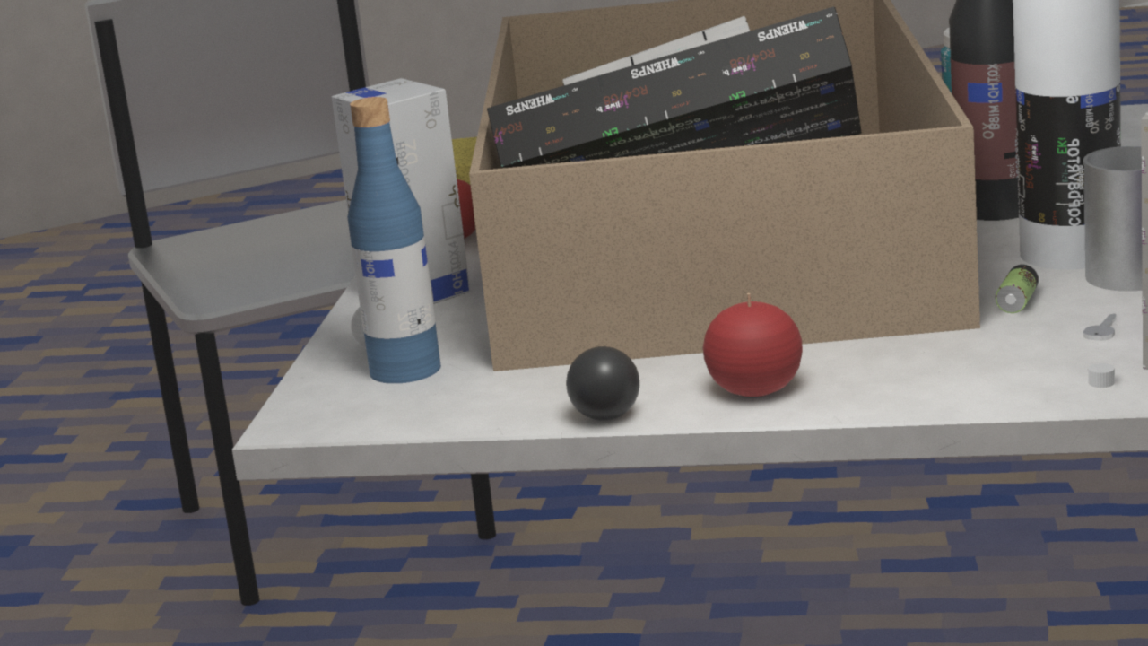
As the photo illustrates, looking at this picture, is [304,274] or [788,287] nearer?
[788,287]

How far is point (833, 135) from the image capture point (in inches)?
74.76

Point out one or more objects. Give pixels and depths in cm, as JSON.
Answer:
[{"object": "key", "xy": [1101, 330], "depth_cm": 165.7}, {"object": "bottle", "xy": [389, 256], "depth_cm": 167.4}]

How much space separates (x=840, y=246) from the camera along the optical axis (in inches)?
65.94

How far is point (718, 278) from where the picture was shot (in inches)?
66.36

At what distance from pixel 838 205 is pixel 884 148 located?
0.059 metres

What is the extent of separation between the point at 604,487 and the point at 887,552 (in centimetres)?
51.6

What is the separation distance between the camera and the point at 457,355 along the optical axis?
1.759m

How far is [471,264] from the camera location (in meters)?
1.987

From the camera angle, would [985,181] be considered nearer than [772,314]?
No

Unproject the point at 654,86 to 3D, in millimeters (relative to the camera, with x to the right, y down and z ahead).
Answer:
(67, -198, 1742)

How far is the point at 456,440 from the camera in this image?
159.1 cm

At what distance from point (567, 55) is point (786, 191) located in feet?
2.038

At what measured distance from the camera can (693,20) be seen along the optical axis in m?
2.212

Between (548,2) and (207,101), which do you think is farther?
(548,2)

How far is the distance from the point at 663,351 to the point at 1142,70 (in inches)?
160.03

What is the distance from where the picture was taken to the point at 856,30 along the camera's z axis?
2.214 metres

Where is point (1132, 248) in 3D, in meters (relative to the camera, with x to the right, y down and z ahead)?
(0.464, -0.062, 1.730)
